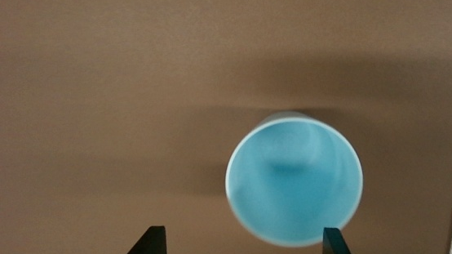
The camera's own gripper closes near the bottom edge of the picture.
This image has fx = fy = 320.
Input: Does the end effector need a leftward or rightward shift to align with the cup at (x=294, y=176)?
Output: right
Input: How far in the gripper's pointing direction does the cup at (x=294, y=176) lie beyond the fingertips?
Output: about 8.4 cm
